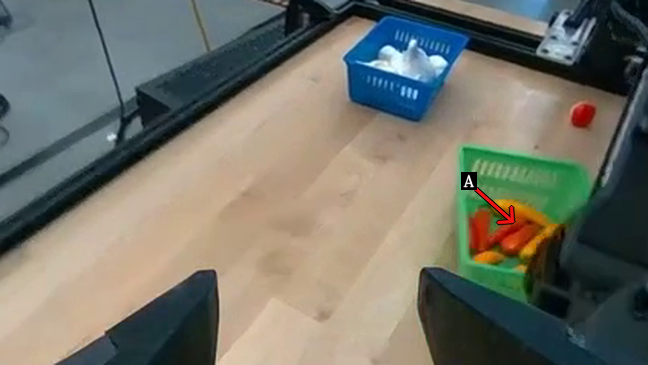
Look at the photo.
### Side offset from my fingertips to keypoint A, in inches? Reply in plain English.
Close to 8.2 inches right.

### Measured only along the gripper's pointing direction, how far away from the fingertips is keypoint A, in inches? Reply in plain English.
12.7 inches in the pointing direction.

